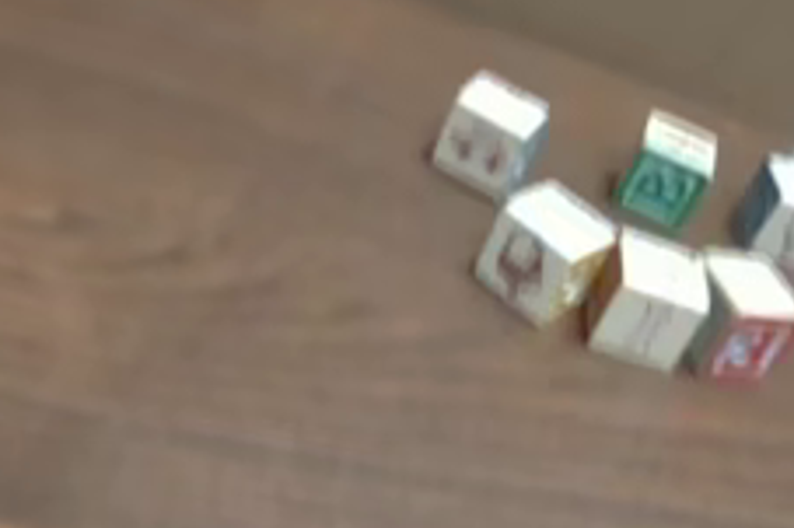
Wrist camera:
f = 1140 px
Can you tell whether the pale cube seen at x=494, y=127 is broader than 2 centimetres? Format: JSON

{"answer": true}

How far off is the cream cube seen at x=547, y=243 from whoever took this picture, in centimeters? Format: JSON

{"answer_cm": 35.8}

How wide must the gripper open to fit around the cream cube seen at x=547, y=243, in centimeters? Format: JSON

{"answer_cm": 3.5}

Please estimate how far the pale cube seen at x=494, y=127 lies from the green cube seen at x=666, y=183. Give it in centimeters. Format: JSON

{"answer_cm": 7.9}

